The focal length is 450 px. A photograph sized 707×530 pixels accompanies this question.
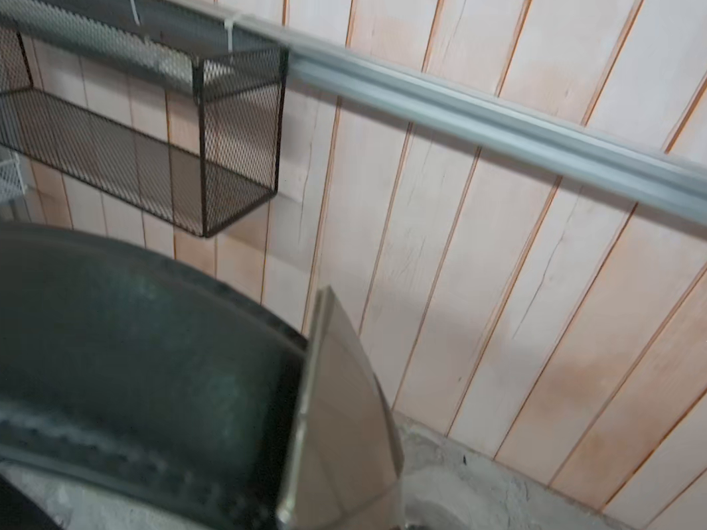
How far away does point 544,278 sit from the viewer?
443mm

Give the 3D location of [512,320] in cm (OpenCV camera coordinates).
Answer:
(17.4, 5.8, 47.5)

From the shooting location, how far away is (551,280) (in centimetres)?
43.9

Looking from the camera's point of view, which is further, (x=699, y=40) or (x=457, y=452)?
(x=457, y=452)

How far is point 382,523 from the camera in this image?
75mm

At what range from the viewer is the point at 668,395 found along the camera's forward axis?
0.420 metres

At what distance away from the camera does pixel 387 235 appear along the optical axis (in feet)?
1.668

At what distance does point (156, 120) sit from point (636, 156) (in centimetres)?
49.7

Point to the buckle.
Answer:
(340, 434)

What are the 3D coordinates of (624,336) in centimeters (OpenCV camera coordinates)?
(27.0, 6.8, 42.3)

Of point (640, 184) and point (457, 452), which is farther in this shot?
point (457, 452)

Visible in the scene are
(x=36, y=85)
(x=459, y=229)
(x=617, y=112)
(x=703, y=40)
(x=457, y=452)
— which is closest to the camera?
(x=703, y=40)

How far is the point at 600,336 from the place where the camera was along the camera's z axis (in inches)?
17.10

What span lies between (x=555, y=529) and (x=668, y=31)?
1.545 feet

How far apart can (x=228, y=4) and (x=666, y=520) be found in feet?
2.262

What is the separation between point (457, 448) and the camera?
1.811ft

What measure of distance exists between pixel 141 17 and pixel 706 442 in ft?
2.203

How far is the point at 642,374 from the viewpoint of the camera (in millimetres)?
426
